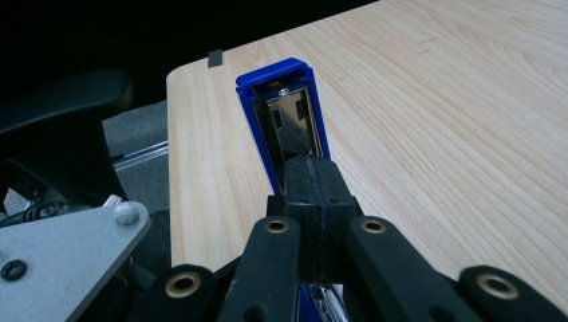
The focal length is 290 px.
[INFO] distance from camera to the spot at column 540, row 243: 16.5 centimetres
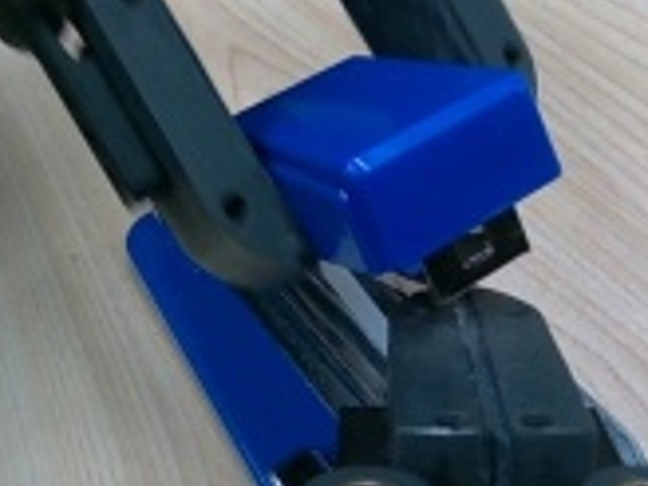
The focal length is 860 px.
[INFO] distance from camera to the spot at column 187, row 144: 9.8 centimetres
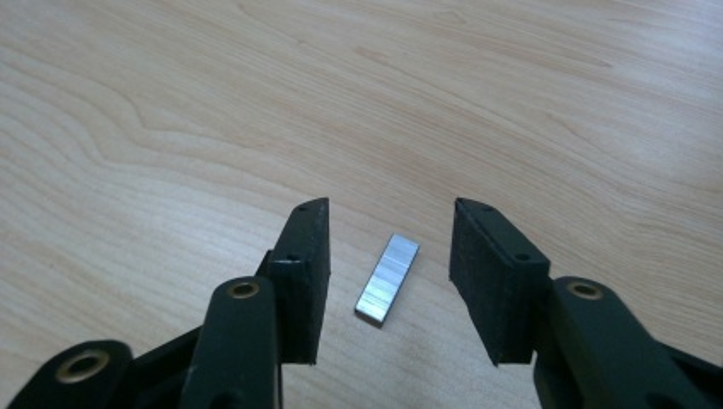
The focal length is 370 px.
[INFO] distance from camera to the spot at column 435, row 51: 22.6 centimetres
